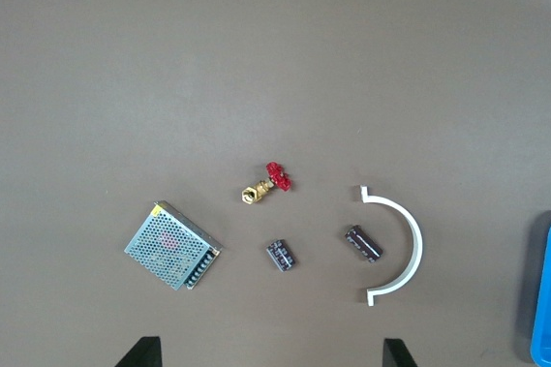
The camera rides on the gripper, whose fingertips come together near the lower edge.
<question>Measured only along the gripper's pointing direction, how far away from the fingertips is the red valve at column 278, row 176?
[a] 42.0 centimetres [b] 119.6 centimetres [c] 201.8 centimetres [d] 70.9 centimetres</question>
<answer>a</answer>
